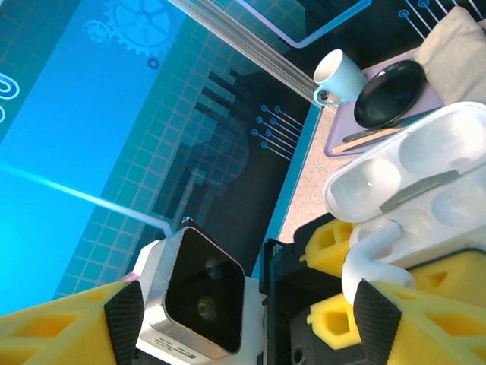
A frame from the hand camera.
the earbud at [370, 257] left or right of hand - Right
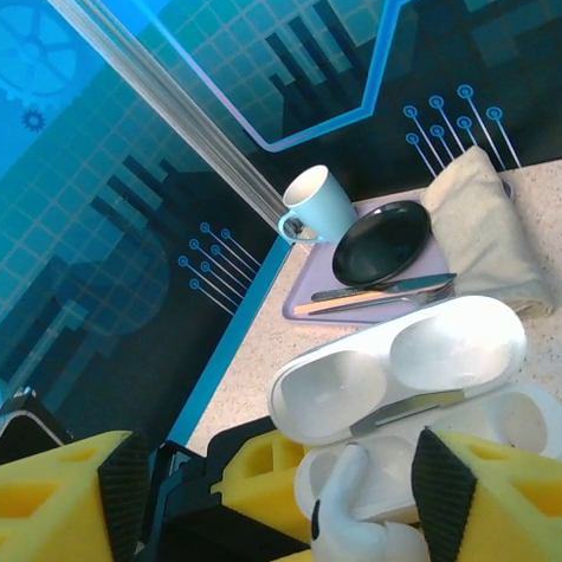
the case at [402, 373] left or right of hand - Right
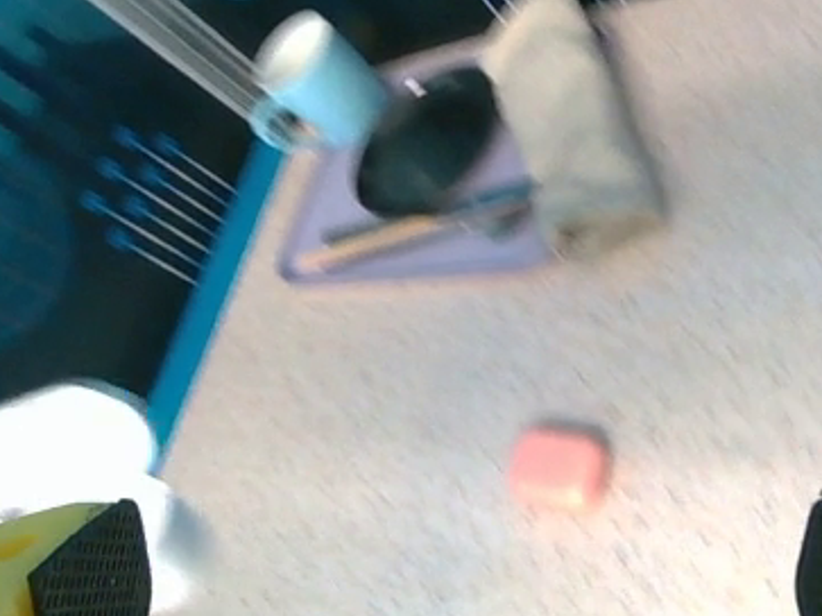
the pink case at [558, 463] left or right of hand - Right
